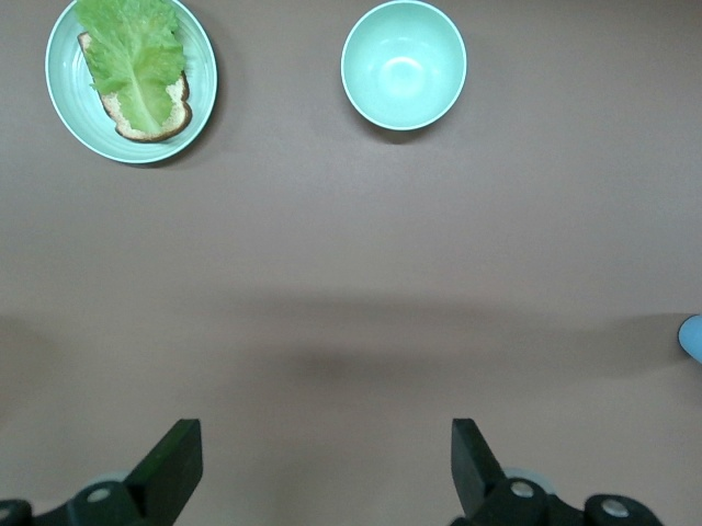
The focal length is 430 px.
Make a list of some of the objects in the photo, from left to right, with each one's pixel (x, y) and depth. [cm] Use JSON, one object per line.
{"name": "turquoise plate", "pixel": [76, 102], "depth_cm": 50.7}
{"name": "green lettuce leaf", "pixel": [134, 52], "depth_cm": 47.7}
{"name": "bread slice", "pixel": [180, 116], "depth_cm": 50.1}
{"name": "light blue object", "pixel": [404, 66], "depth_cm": 49.5}

